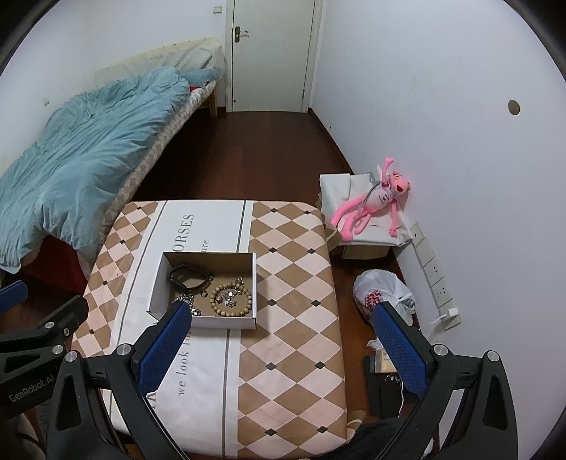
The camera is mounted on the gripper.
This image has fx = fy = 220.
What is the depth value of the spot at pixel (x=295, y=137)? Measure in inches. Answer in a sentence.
The image puts the spot at pixel (x=295, y=137) at a depth of 70.5 inches.

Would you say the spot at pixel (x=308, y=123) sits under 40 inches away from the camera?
nope

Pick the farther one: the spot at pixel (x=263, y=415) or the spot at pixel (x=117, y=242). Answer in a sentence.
Out of the spot at pixel (x=263, y=415) and the spot at pixel (x=117, y=242), the one further from the camera is the spot at pixel (x=117, y=242).

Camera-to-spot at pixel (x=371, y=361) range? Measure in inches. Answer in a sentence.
The z-distance from the camera to the spot at pixel (x=371, y=361) is 27.4 inches.

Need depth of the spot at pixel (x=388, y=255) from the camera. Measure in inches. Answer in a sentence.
From where the picture was taken, the spot at pixel (x=388, y=255) is about 38.9 inches away.

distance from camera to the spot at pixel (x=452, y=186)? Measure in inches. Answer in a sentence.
The spot at pixel (x=452, y=186) sits 21.9 inches from the camera.

